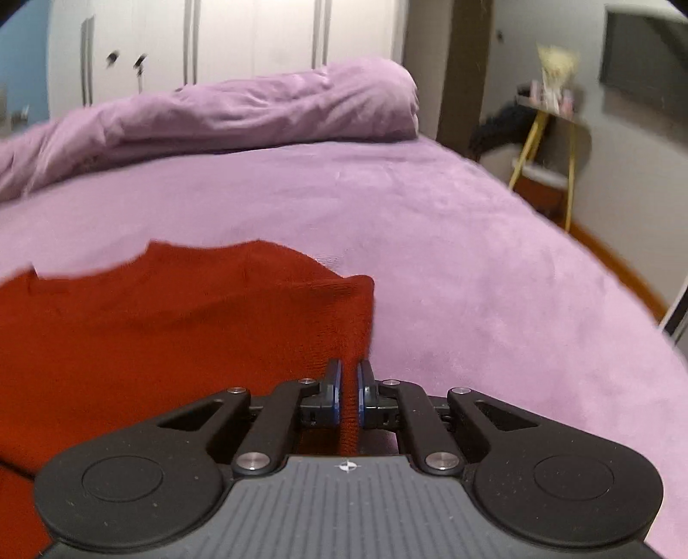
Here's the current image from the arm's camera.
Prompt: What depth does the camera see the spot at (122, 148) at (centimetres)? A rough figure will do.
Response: 55

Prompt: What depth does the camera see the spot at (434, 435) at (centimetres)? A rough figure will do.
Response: 7

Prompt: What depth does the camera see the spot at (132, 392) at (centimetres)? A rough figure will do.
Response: 13

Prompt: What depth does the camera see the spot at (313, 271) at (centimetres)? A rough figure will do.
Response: 22

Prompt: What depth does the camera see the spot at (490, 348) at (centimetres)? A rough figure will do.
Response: 18

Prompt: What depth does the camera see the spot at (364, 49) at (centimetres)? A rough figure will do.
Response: 154

